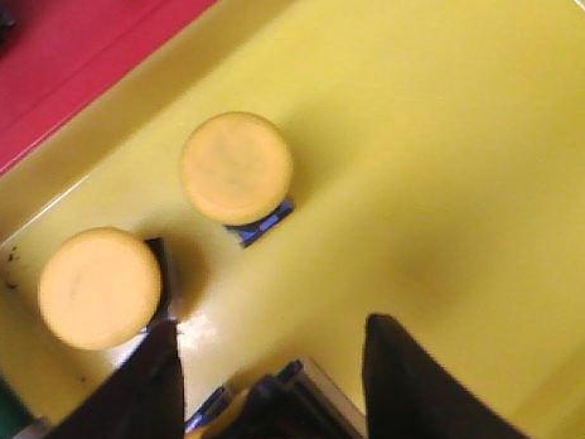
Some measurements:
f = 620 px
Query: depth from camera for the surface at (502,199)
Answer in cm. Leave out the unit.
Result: 28.0
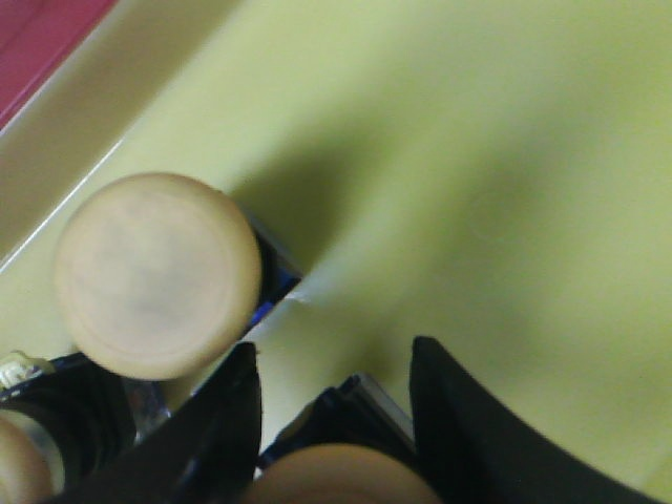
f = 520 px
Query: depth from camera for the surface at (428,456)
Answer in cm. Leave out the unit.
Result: 10.3
